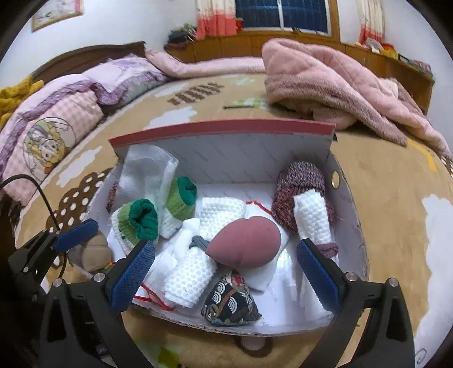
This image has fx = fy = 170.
length of the mauve egg-shaped sponge (millimetres) = 47
the mauve egg-shaped sponge camera range (millimetres) = 104
the mauve egg-shaped sponge real width (millimetres) = 33
closest between the white cloth at (258, 279) and the pink blanket at (316, 79) = white cloth
